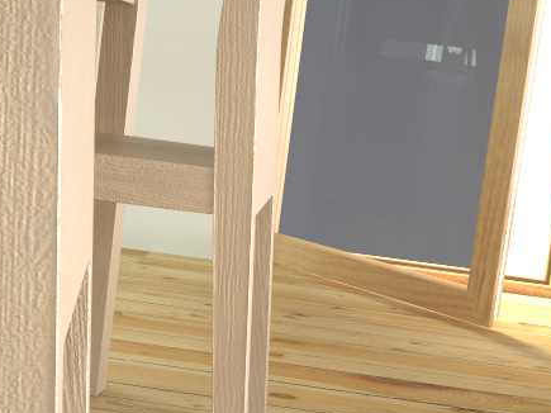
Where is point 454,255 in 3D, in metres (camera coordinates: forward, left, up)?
(2.81, -0.45, -0.12)

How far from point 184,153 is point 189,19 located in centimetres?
195

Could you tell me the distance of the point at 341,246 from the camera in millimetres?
3116

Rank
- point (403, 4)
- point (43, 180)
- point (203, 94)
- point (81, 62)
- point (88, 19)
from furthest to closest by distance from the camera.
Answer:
point (203, 94), point (403, 4), point (88, 19), point (81, 62), point (43, 180)

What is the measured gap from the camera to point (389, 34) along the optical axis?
300cm

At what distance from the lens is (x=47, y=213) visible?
54 cm

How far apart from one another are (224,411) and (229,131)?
0.31 m

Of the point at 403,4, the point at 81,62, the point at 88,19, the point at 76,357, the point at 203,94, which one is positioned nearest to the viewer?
the point at 81,62

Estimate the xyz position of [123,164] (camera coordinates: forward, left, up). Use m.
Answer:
(1.20, 0.16, 0.05)

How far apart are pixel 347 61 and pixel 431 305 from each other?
28.9 inches

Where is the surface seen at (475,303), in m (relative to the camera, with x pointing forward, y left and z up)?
(2.74, -0.49, -0.24)

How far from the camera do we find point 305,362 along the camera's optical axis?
2.20 meters

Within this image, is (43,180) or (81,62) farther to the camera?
(81,62)

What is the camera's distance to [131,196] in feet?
3.96

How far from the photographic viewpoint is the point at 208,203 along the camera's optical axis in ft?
3.96

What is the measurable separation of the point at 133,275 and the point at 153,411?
3.76 ft

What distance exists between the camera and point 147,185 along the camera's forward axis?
1204 millimetres

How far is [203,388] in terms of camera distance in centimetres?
194

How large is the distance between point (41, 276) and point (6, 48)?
0.11 metres

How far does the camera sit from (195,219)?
3.29 m

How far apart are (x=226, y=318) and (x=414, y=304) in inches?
68.0

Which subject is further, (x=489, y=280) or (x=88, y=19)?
(x=489, y=280)

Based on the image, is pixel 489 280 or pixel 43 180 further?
pixel 489 280
